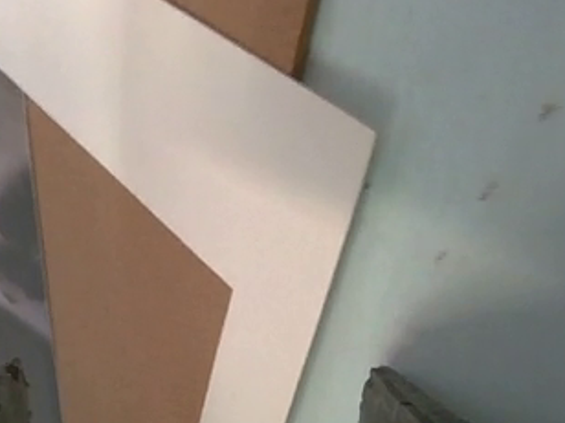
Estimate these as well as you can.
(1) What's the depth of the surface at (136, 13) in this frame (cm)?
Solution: ~18.7 cm
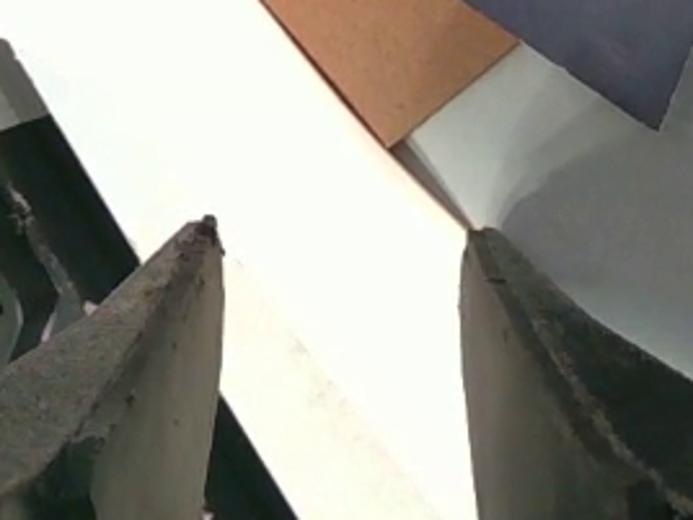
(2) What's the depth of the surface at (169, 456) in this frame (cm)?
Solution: ~10.4 cm
